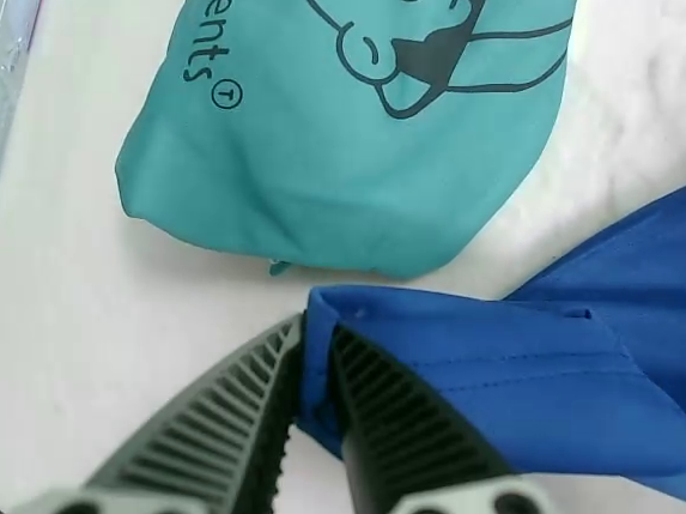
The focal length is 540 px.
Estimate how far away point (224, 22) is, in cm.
21.5
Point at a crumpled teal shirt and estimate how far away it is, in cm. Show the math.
Position in the image: (341, 120)
Endpoints: (170, 38), (527, 174)
Apparent size = sqrt((527 - 170)^2 + (174 - 38)^2) = 382 px
Physical size: about 16.0 cm
Distance from the camera = focal length * physical size / apparent size = 540 * 16.0 / 382 = 22.6 cm
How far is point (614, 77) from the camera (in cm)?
21.5
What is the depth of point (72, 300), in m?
0.317
